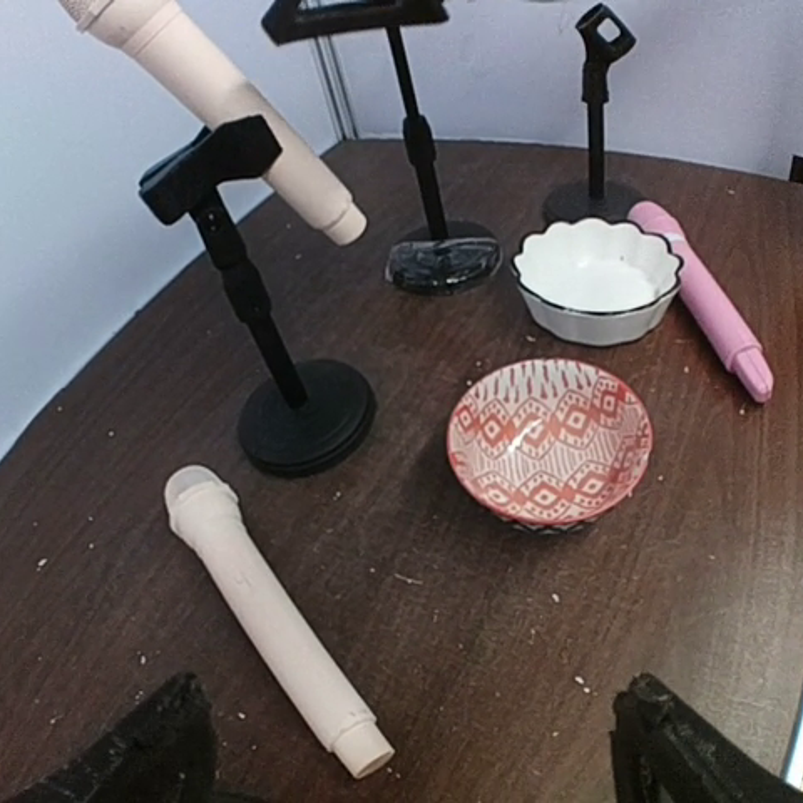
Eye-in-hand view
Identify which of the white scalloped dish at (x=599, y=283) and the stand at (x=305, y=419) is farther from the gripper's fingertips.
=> the white scalloped dish
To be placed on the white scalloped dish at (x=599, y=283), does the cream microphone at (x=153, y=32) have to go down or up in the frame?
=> down
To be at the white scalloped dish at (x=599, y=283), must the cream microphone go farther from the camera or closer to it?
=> farther
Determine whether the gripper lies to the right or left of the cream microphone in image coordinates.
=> right
